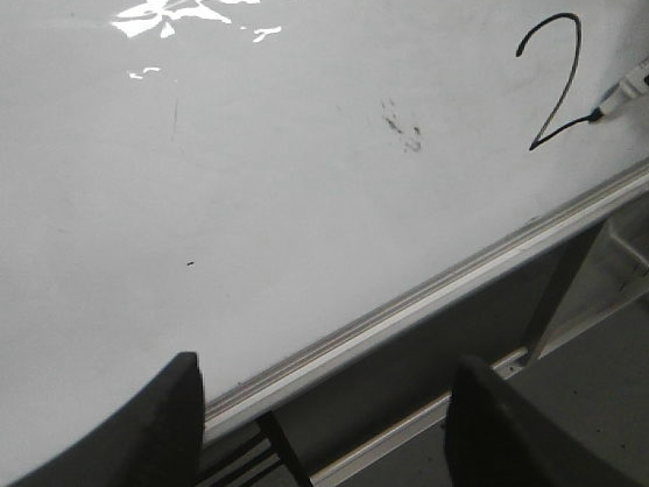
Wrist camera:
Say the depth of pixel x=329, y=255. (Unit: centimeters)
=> It's 27.2 centimeters away.
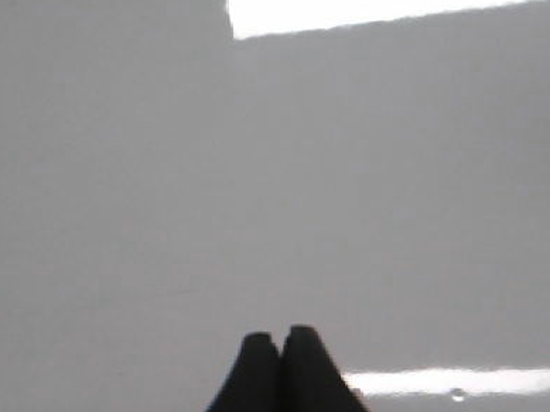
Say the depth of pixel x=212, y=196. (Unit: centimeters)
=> It's 29.2 centimeters away.
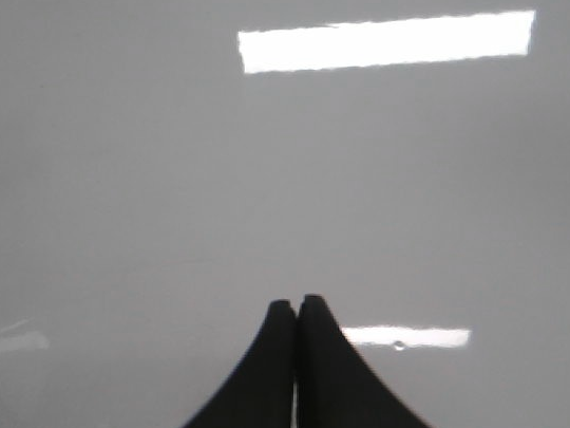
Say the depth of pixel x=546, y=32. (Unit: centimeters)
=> It's 29.2 centimeters away.
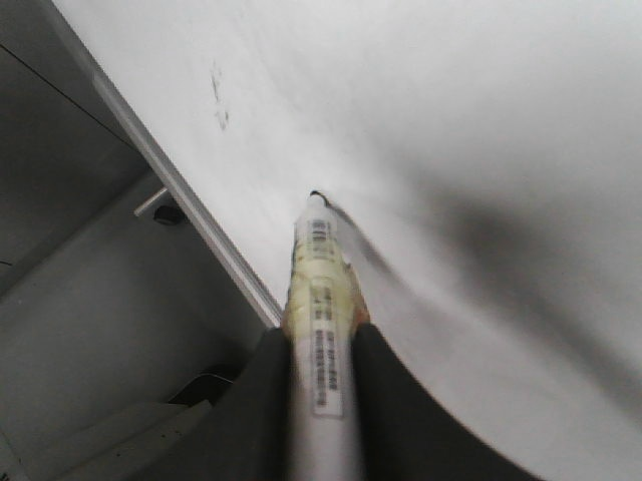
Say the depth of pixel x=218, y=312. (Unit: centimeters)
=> It's 118.9 centimeters away.
